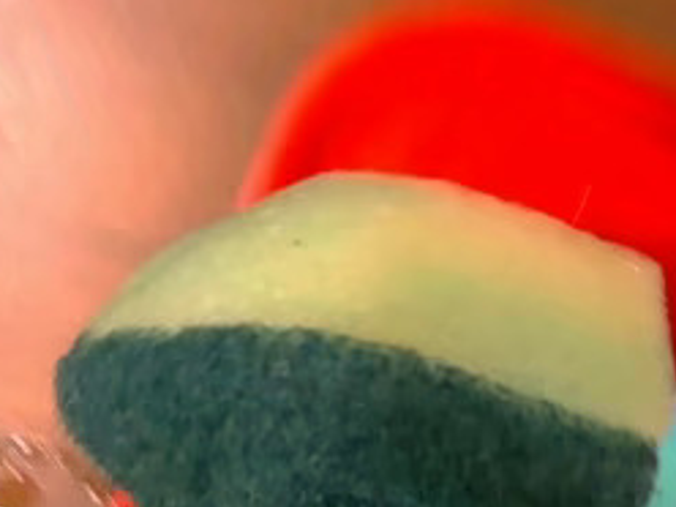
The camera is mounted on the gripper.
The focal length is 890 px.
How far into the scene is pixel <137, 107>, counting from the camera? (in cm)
Pixel <137, 107> sits about 22.4 centimetres away.

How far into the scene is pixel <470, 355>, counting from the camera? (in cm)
Pixel <470, 355> sits about 7.8 centimetres away.

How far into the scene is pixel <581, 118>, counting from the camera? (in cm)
Pixel <581, 118> sits about 21.9 centimetres away.

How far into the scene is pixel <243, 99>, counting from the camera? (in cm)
Pixel <243, 99> sits about 22.4 centimetres away.

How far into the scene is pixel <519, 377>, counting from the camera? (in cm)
Pixel <519, 377> sits about 7.8 centimetres away.

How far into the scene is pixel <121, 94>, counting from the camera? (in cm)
Pixel <121, 94> sits about 22.4 centimetres away.

